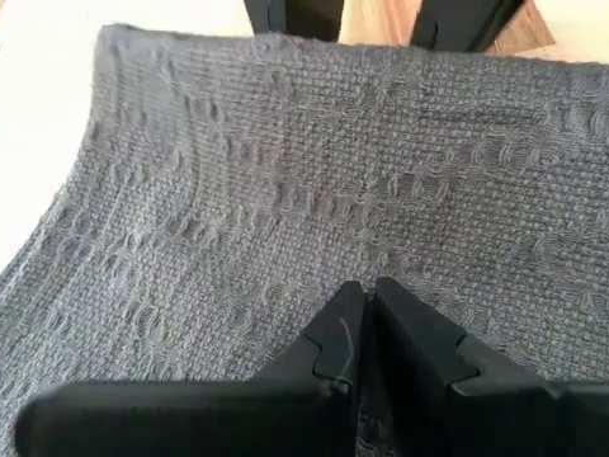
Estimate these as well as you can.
> Could you estimate how far the spot at pixel (525, 92) is from the camera? Reply in plain English.
10.8 centimeters or so.
> distance camera the spot at pixel (409, 61)
Reply in plain English.
11.6 centimeters, roughly.
> camera to the spot at pixel (145, 163) distance pls
Reply in plain English.
15.5 centimeters.
